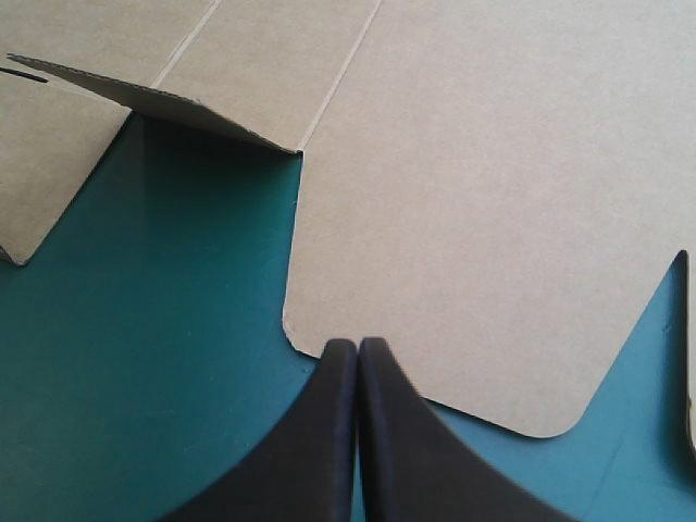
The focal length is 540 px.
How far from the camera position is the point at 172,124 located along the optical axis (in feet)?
0.951

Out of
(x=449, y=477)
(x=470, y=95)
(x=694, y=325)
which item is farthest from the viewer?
(x=470, y=95)

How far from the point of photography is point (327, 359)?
0.346ft

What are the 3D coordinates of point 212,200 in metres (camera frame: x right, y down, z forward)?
(-0.066, -0.017, 0.266)

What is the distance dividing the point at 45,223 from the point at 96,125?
0.200 ft

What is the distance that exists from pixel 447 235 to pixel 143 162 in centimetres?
15.9

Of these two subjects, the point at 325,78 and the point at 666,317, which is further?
the point at 325,78

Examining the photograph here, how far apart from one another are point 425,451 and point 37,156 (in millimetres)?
279

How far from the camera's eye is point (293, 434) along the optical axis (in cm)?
8.0

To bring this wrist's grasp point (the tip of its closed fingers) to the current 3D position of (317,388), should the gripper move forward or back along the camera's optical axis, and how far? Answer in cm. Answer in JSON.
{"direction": "back", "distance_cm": 2.8}

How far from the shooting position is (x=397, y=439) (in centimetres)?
7.9

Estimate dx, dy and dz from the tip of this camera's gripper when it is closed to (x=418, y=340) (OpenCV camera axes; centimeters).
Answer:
(2.9, 1.2, 10.5)

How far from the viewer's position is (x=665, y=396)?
8.45 inches

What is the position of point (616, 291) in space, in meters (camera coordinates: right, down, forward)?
(0.117, 0.024, 0.235)

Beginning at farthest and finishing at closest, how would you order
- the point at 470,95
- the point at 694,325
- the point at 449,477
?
1. the point at 470,95
2. the point at 694,325
3. the point at 449,477

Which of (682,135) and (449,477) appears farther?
(682,135)

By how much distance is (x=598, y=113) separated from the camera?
28.4 centimetres

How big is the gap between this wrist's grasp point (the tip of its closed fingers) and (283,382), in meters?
0.108

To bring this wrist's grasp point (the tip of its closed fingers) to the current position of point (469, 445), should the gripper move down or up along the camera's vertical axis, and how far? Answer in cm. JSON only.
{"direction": "down", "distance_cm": 4.9}

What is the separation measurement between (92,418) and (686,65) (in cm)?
34.2

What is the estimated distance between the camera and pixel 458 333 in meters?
0.228

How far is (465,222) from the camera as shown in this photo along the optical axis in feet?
0.834

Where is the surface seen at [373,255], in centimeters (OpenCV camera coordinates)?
(1.2, 0.9, 24.8)

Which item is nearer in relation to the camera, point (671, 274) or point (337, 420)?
point (337, 420)

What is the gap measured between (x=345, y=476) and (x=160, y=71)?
0.286 m

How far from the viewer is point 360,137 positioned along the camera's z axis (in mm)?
280

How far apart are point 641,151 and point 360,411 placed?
234mm
